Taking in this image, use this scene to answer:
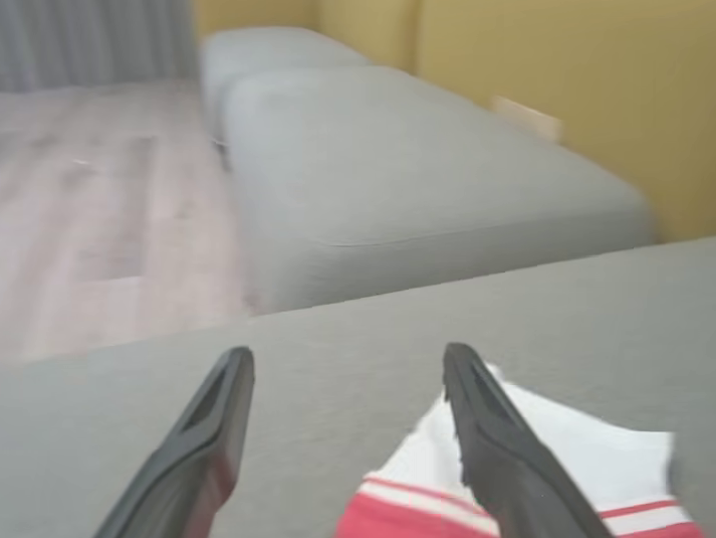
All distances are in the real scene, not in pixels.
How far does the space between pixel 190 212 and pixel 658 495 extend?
1.454 m

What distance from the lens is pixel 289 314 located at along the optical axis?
0.420 m

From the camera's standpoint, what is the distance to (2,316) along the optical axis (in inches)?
40.62

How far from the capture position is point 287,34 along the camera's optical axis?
7.295 ft

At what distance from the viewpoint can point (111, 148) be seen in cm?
204.0

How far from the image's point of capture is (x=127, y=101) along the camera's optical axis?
276.9 cm

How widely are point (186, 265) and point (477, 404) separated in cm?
122.4

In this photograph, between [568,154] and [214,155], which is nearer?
[568,154]

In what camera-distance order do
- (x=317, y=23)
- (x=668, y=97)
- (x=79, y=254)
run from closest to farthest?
(x=668, y=97)
(x=79, y=254)
(x=317, y=23)

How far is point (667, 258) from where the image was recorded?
1.652 feet

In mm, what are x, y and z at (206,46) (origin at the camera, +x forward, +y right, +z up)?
(2264, -682, 993)

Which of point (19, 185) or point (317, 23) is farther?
point (317, 23)

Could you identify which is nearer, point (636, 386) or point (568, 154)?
point (636, 386)

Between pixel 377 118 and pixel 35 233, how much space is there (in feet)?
3.443

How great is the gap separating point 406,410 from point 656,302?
10.13 inches

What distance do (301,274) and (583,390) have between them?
1.276 feet

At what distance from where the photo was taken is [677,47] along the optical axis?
0.739 m

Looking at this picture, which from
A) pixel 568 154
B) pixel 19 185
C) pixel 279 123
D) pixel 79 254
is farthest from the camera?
pixel 19 185

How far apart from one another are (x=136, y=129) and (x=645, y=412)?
2.422 m

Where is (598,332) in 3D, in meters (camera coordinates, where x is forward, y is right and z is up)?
(0.380, 0.186, -0.049)

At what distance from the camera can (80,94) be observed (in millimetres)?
2957

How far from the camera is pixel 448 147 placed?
2.749ft

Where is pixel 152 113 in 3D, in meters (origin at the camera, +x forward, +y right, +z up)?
(2.534, -1.049, 0.791)
